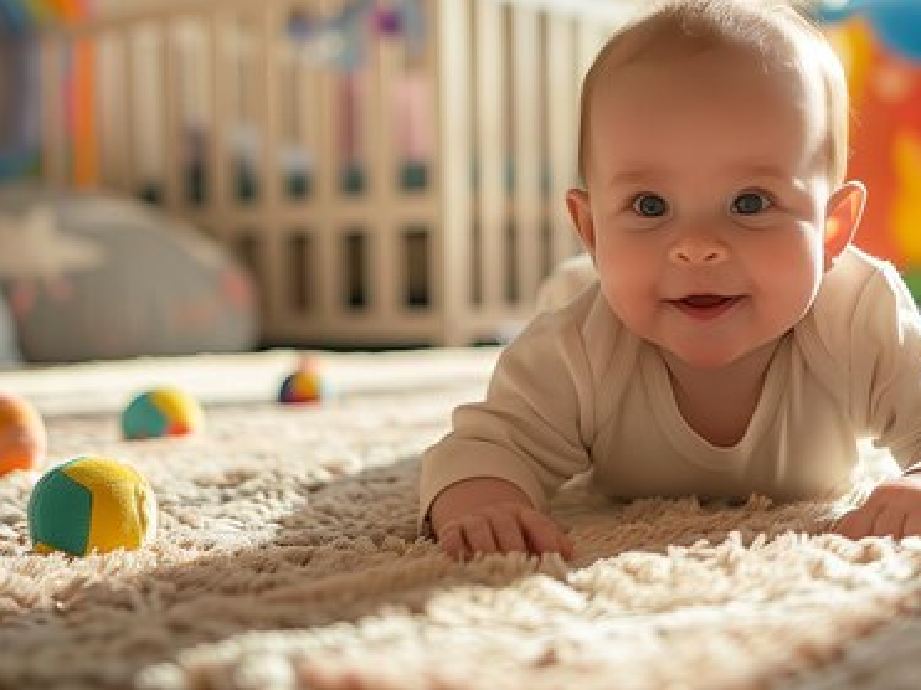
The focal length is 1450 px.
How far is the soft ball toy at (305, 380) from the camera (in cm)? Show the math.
Edge pixels: (277, 390), (328, 390)
Actual size ~ 5.2 cm
Apparent size = 328 - 277 = 51 px
Depth = focal length * actual size / apparent size = 1450 * 5.2 / 51 = 147.8 cm
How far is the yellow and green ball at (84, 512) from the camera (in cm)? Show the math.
Edge pixels: (26, 507), (157, 507)
Actual size ~ 6.3 cm
Apparent size = 157 - 26 = 131 px
Depth = focal length * actual size / apparent size = 1450 * 6.3 / 131 = 69.7 cm
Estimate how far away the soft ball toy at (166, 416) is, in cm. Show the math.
Edge pixels: (119, 417), (201, 410)
Actual size ~ 6.8 cm
Apparent size = sqrt((201 - 119)**2 + (417 - 410)**2) = 82 px
Depth = focal length * actual size / apparent size = 1450 * 6.8 / 82 = 120.2 cm
